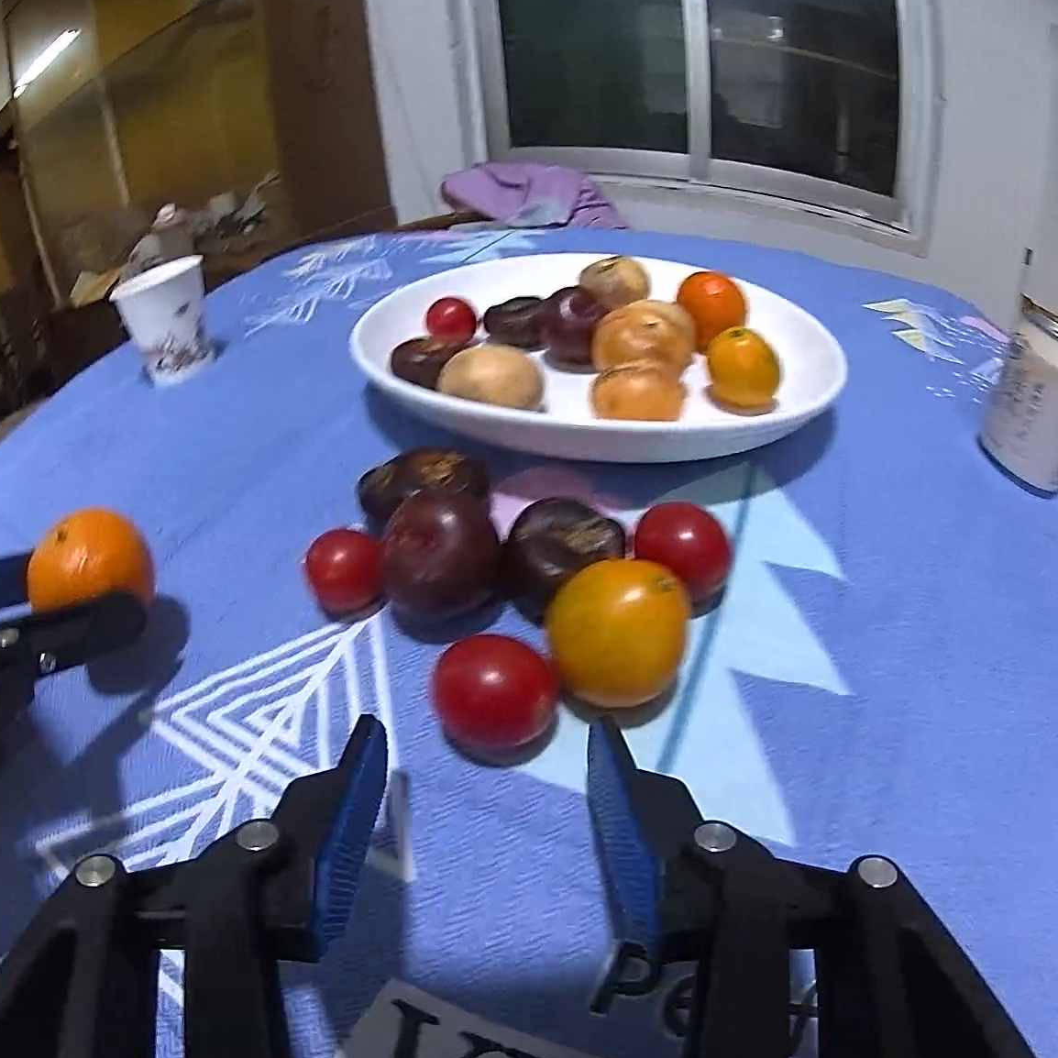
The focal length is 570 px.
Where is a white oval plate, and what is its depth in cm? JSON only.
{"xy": [606, 444], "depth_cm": 19.0}
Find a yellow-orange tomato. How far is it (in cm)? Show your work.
Position in the image: (620, 632)
Edge pixels: (604, 560), (638, 706)
Size in pixels = sqrt((638 - 604)^2 + (706 - 560)^2) = 150 px
Physical size: about 3.7 cm
Distance from the camera = focal length * physical size / size in pixels = 570 * 3.7 / 150 = 14.1 cm
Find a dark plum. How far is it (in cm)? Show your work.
Position in the image: (441, 549)
Edge pixels: (432, 489), (448, 618)
Size in pixels = sqrt((448 - 432)^2 + (618 - 489)^2) = 130 px
Physical size: about 3.7 cm
Distance from the camera = focal length * physical size / size in pixels = 570 * 3.7 / 130 = 16.2 cm
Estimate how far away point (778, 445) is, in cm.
23.1
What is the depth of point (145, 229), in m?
1.38
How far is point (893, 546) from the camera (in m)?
0.18
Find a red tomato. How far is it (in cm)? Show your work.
Position in the image: (496, 691)
Edge pixels: (429, 693), (557, 705)
Size in pixels = sqrt((557 - 429)^2 + (705 - 693)^2) = 129 px
Physical size: about 3.1 cm
Distance from the camera = focal length * physical size / size in pixels = 570 * 3.1 / 129 = 13.7 cm
